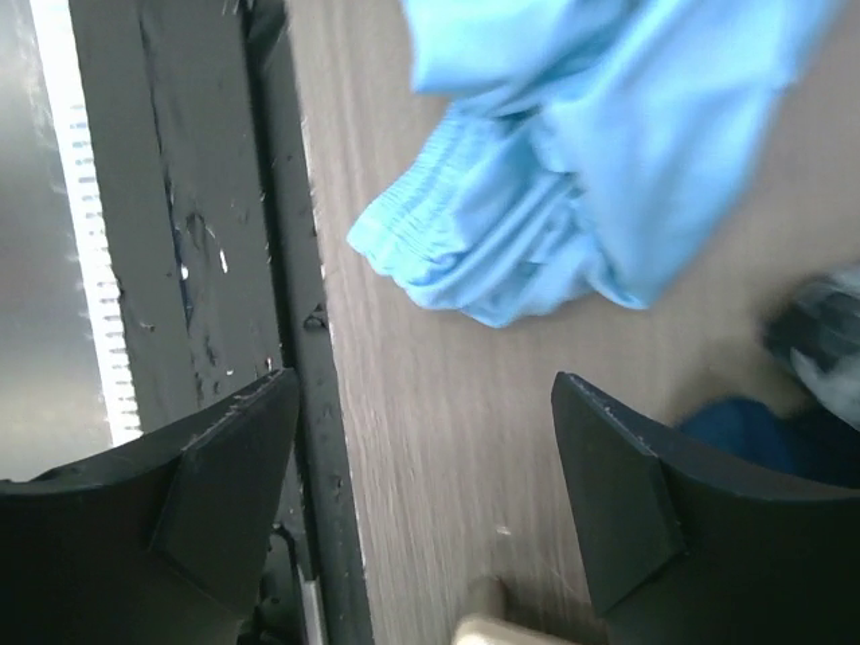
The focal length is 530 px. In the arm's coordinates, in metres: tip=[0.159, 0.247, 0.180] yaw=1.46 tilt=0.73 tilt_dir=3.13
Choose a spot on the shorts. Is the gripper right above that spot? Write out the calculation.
Shorts: at (500, 226)
Spot straight below the gripper: (451, 310)
Gap right in the picture ≈ 0.027 m
Gap up in the picture ≈ 0.049 m
Picture right, in the arm's axes = (cos(yaw), sin(yaw)) = (cos(1.46), sin(1.46)) = (0.111, 0.994)
Picture up, in the arm's axes = (-sin(yaw), cos(yaw)) = (-0.994, 0.111)
Move = gap right × picture right + gap up × picture up = 0.027 × (0.111, 0.994) + 0.049 × (-0.994, 0.111) = (-0.046, 0.032) m
New position = tip + move = (0.159, 0.247) + (-0.046, 0.032) = (0.113, 0.279) m
Distance to move = √((-0.046)² + 0.032²) = 0.056 m
Lined up (within 0.02 m)? 0.056 ≥ 0.02, so no
